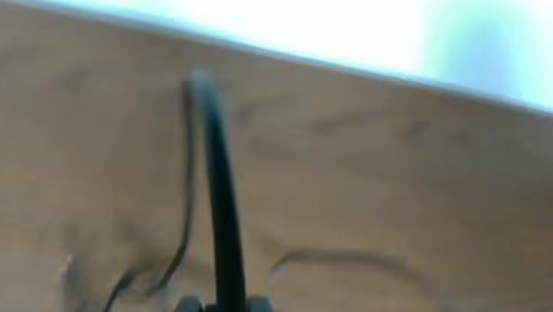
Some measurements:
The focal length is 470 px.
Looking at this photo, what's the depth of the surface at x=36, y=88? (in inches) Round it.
Approximately 19 in
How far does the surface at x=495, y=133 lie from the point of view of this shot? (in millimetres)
Approximately 734 mm
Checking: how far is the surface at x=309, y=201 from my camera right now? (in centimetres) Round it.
Approximately 57 cm
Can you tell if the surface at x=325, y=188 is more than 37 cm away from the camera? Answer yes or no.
Yes
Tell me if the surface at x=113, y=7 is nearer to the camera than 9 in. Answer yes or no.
No
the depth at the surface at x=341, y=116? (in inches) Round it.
Approximately 25 in
